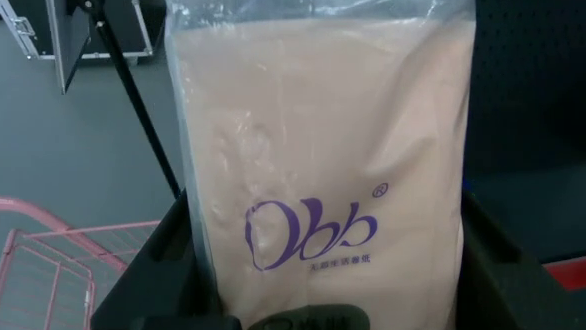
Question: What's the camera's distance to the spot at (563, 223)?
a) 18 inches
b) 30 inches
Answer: a

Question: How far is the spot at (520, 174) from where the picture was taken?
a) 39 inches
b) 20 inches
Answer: b

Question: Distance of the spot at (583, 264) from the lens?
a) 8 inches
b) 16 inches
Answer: b

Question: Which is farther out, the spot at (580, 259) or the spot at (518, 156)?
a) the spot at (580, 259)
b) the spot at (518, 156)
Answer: b

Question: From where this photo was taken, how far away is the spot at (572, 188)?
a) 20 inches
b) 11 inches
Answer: a

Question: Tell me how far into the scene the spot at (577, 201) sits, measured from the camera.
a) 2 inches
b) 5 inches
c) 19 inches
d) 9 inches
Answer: c

